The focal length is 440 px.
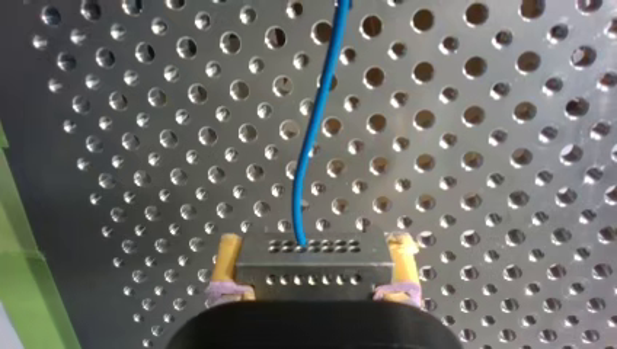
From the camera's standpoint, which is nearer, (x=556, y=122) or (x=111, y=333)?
(x=556, y=122)

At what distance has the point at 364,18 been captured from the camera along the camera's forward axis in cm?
17.8

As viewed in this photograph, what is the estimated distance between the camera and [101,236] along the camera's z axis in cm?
24.4

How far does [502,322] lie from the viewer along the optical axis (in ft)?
0.752

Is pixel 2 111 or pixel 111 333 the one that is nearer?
pixel 2 111

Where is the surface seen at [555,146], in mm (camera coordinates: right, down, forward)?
(104, -17, 187)

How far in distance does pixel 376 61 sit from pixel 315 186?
0.066 meters

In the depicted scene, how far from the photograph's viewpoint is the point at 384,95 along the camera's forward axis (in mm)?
188

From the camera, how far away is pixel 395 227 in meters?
0.215

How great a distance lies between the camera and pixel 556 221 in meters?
0.201

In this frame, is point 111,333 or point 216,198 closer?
point 216,198

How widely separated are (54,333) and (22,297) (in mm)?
31

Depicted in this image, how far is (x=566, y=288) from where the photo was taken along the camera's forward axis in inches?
8.47

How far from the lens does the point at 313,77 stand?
0.190m

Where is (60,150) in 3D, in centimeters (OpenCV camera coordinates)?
(-12.7, -1.9, 22.4)

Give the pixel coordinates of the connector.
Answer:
(310, 271)

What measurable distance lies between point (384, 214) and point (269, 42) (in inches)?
3.76

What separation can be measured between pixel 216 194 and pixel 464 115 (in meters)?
0.124
